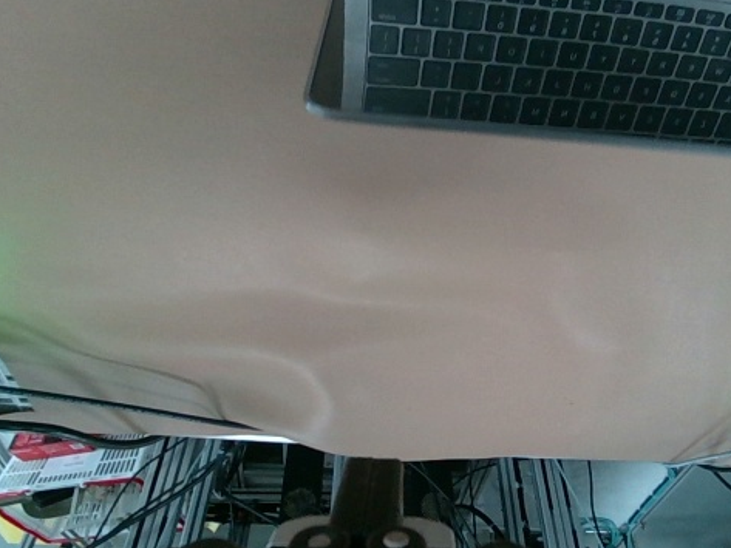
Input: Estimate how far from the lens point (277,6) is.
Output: The depth is 13.6 in.
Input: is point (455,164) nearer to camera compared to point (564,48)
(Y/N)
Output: N
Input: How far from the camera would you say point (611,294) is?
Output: Approximately 19.7 in.
